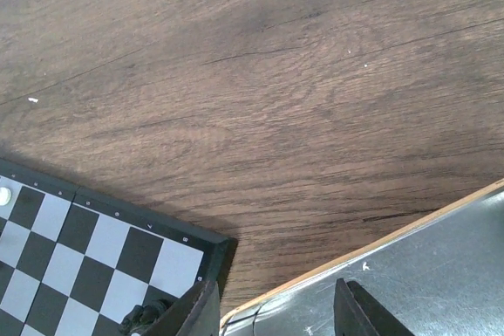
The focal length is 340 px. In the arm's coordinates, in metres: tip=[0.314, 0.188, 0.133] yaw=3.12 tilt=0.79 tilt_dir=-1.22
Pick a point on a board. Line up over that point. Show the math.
Board: at (81, 256)
Spot straight below the gripper: (343, 290)
Gap right in the picture ≈ -0.189 m
Gap up in the picture ≈ 0.021 m
Picture right, in the arm's axes = (cos(yaw), sin(yaw)) = (cos(3.12), sin(3.12)) = (-1.000, 0.022)
Picture up, in the arm's axes = (-sin(yaw), cos(yaw)) = (-0.022, -1.000)
Move = gap right × picture right + gap up × picture up = -0.189 × (-1.000, 0.022) + 0.021 × (-0.022, -1.000) = (0.189, -0.025) m
New position = tip + move = (0.314, 0.188) + (0.189, -0.025) = (0.503, 0.163) m
Length of the move = √(0.189² + (-0.025)²) = 0.191 m
Lined up already (within 0.02 m)? 0.191 ≥ 0.02, so no
